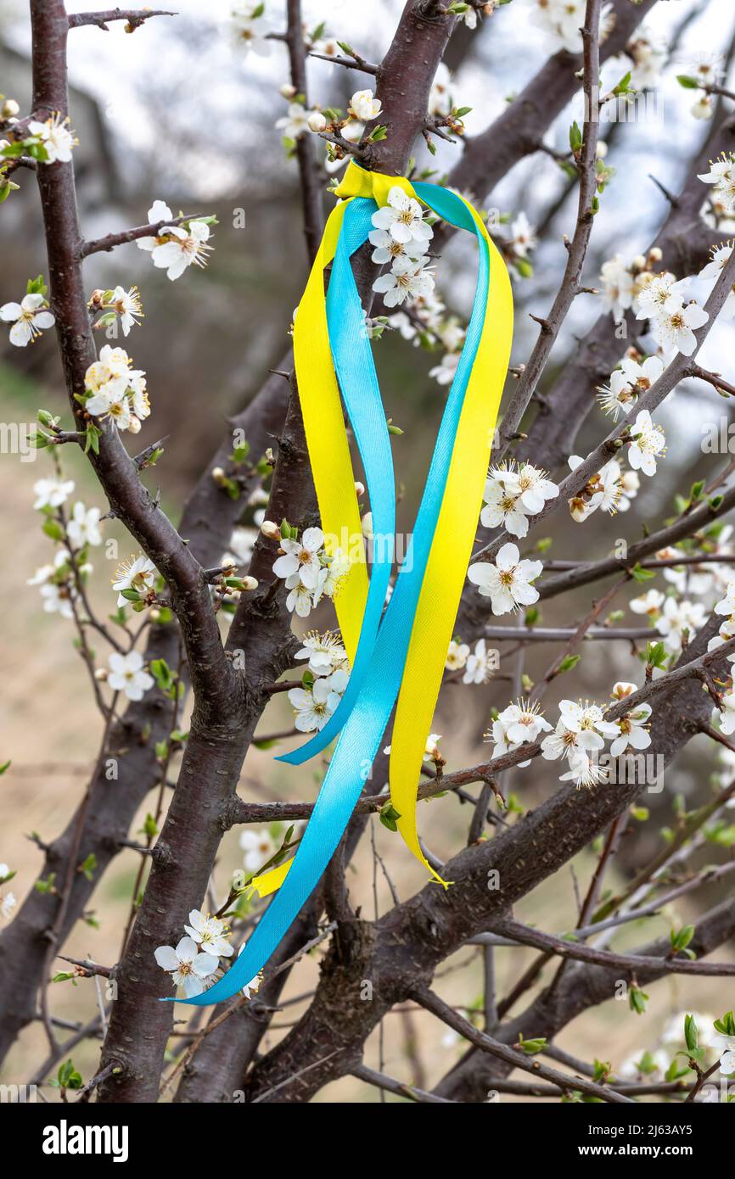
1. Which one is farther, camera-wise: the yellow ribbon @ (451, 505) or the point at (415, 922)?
point at (415, 922)
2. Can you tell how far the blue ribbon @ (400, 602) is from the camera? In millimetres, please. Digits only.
455
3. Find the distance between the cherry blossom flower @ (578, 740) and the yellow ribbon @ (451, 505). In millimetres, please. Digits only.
86
